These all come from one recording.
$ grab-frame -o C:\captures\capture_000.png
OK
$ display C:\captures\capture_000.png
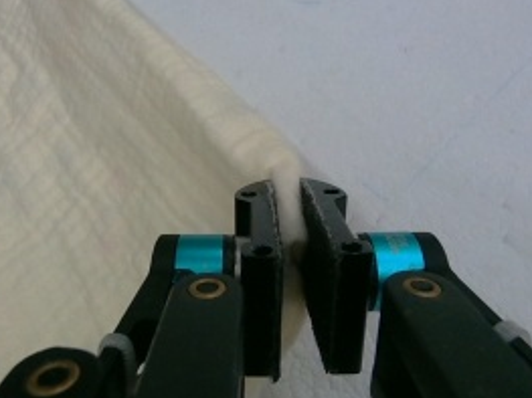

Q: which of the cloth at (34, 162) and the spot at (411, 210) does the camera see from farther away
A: the cloth at (34, 162)
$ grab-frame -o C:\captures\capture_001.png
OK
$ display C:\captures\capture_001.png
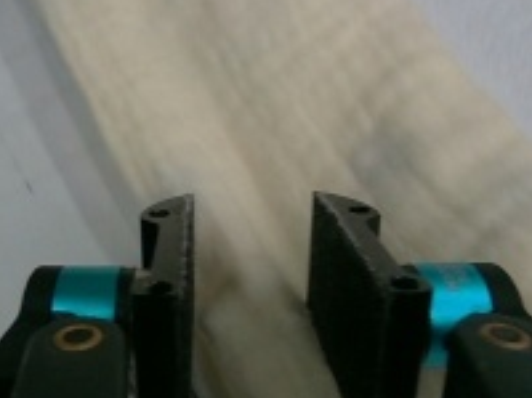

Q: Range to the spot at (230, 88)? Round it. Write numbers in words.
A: fourteen centimetres
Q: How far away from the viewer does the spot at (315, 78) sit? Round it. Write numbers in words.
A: fourteen centimetres
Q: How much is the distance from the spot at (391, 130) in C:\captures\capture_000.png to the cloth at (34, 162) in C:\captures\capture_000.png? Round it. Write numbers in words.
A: fifteen centimetres
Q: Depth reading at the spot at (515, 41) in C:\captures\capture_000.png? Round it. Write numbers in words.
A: seventeen centimetres
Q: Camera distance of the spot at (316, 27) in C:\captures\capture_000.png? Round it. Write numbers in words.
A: nineteen centimetres
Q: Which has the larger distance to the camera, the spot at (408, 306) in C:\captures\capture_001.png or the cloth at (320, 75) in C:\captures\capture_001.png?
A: the cloth at (320, 75) in C:\captures\capture_001.png
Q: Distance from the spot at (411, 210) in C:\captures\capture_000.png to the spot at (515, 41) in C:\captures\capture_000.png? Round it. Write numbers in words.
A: eight centimetres
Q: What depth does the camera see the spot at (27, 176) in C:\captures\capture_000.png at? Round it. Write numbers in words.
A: eighteen centimetres
